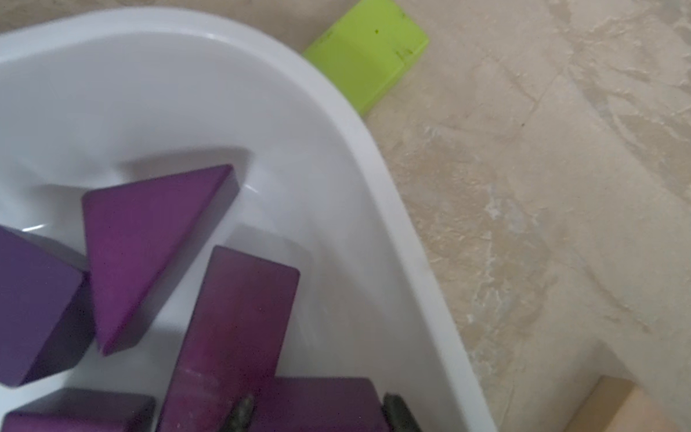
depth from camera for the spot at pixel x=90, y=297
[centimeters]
10.7 centimeters
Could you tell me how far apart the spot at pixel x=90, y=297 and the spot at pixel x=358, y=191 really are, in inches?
3.2 inches
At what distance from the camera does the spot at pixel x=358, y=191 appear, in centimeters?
9.2 centimeters
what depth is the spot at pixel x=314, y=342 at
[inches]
5.5 inches
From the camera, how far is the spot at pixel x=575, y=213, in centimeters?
17.0 centimeters
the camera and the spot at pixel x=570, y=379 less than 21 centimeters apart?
yes
